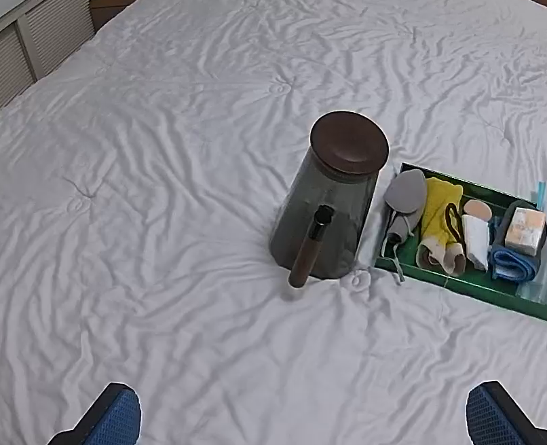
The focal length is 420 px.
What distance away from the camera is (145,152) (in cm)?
74.3

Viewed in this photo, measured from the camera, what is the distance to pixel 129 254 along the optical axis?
0.609 metres

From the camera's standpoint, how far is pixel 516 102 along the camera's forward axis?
0.868m

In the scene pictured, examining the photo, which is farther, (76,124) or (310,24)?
(310,24)

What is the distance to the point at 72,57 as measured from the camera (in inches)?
40.43

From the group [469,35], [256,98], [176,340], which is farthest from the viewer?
[469,35]

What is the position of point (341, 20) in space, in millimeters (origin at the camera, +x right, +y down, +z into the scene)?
(185, -592, 1103)

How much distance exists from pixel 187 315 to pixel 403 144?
48.7 cm

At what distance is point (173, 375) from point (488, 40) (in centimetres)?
120.0

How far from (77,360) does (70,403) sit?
0.205 ft

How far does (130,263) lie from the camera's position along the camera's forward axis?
598mm

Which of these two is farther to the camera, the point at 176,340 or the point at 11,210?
the point at 11,210

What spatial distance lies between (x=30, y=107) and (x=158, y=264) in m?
0.617

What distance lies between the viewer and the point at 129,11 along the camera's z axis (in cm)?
121.2

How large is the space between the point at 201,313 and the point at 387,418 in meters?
0.275

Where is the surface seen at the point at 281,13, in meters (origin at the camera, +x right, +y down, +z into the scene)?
(0.015, -0.619, 1.130)

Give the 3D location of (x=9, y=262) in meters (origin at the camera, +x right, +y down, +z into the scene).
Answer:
(-0.443, 0.054, 0.595)

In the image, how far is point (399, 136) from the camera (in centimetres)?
75.2

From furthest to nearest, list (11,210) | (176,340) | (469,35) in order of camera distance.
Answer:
(469,35), (11,210), (176,340)

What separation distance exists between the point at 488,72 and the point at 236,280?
863 mm

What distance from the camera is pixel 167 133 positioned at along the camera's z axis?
774 millimetres

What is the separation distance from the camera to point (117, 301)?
561 millimetres

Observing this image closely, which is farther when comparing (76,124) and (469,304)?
(76,124)
